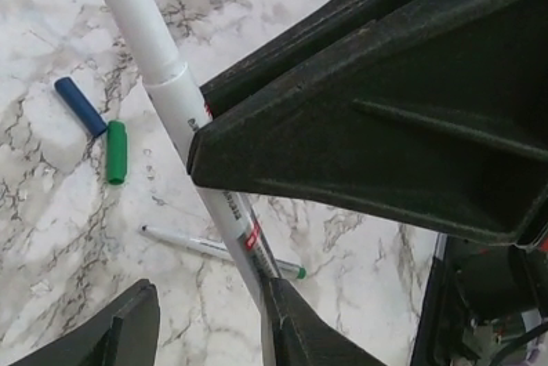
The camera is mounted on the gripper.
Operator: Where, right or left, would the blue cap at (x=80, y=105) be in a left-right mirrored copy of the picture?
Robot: right
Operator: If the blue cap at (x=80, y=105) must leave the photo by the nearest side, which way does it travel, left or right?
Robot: left
